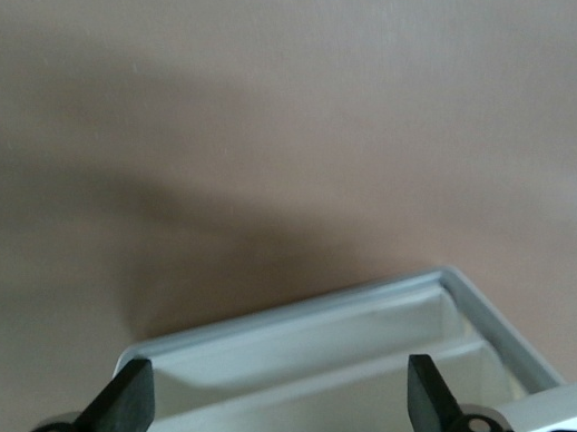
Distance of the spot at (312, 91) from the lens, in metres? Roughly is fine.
Somewhere near 0.29 metres.
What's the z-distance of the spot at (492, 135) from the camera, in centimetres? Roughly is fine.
The spot at (492, 135) sits about 32 centimetres away.
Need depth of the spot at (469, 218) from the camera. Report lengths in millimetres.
351 millimetres.
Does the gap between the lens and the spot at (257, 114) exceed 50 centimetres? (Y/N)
N
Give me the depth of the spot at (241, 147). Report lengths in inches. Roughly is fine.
I'd say 12 inches.
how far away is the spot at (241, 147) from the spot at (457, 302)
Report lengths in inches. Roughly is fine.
Roughly 8 inches in a straight line.
